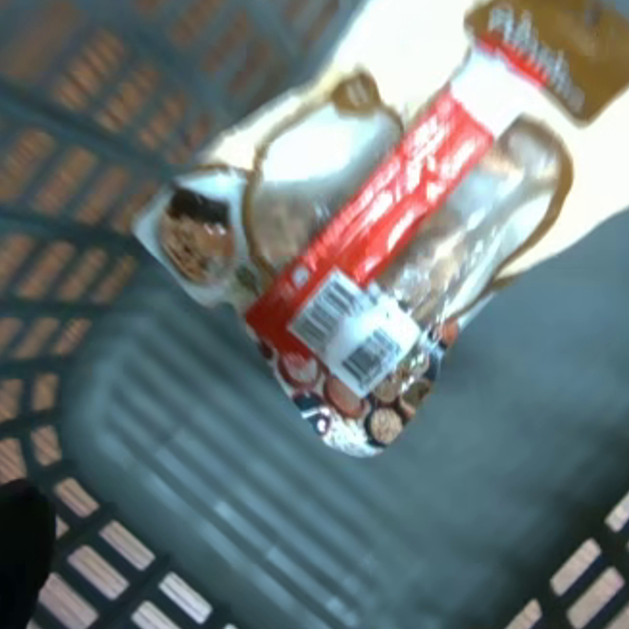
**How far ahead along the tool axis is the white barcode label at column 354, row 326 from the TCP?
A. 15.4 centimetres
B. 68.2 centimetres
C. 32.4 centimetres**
A.

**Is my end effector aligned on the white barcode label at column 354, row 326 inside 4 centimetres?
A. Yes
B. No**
B.

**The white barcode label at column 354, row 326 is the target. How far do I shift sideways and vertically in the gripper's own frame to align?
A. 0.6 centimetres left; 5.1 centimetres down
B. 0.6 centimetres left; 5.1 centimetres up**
A.

